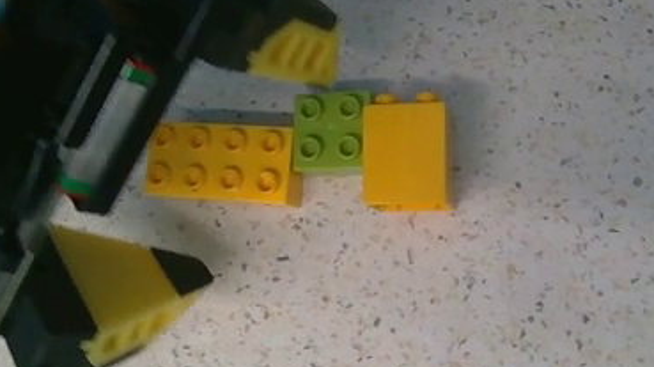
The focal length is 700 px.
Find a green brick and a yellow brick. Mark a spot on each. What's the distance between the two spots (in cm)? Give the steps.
Green brick: at (328, 119), depth: about 27.9 cm
Yellow brick: at (199, 160), depth: about 28.6 cm
Gap across the image: about 5.7 cm
Depth gap = 28.6 - 27.9 = 0.7 cm
Total distance = sqrt(gap across the image^2 + depth gap^2) = sqrt(5.7^2 + 0.7^2) = 5.7 cm
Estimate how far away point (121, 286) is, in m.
0.24
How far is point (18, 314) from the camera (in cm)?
21.5
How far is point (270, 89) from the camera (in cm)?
30.7
